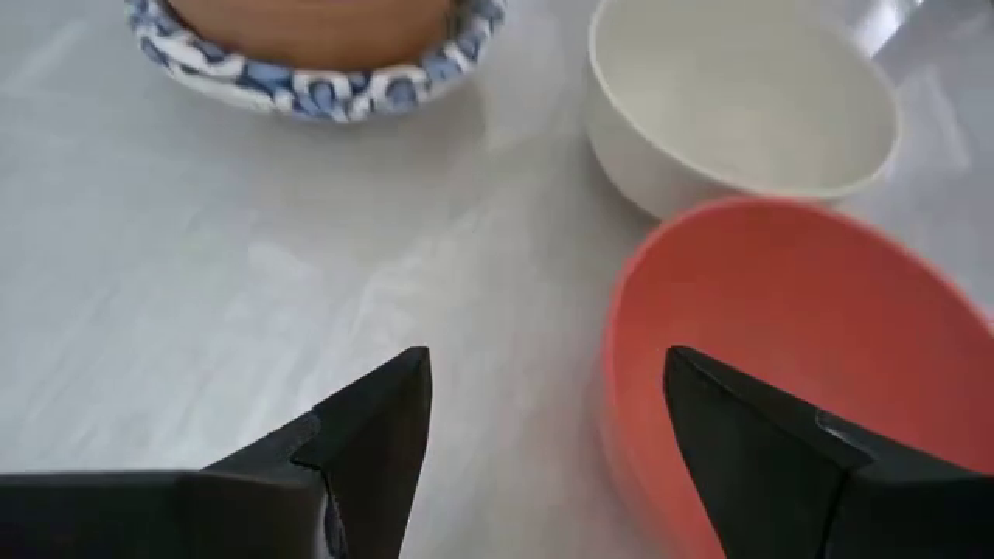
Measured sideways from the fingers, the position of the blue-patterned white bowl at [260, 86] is 5 inches left.
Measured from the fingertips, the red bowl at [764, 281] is 6 inches away.
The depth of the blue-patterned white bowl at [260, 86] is 9 inches.
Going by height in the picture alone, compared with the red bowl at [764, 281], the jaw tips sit lower.
